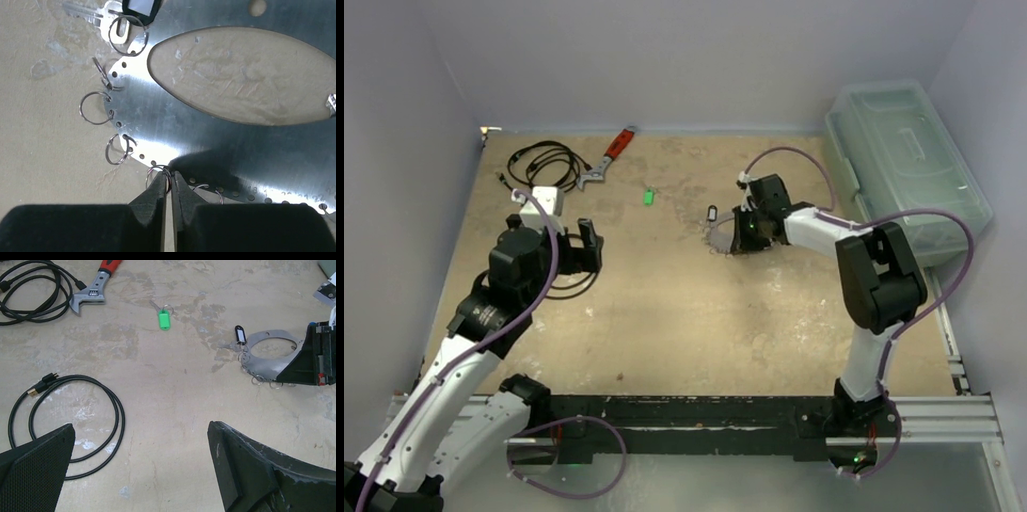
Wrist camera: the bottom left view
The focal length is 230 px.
Give me the direct distance from the dark key seen at 239,335 to the wrench seen at 96,291.
[A] 3 in [B] 12 in [C] 4 in [D] 7 in
B
Compute the depth of the point at 153,482 in camera coordinates.
[A] 7 in [B] 3 in [C] 28 in [D] 14 in
D
For this image, determine the depth of the wrench seen at 96,291.
[A] 18 in [B] 29 in
A
Estimate how far from the lens the dark key seen at 239,335 is.
[A] 19 in [B] 78 in [C] 39 in [D] 9 in
A
Compute the depth of the green key seen at 164,318 in camera coordinates.
[A] 4 in [B] 11 in [C] 18 in [D] 6 in
C
How far does the point at 106,411 lie from the point of view of this shot?
[A] 24 in [B] 9 in [C] 15 in [D] 6 in
C
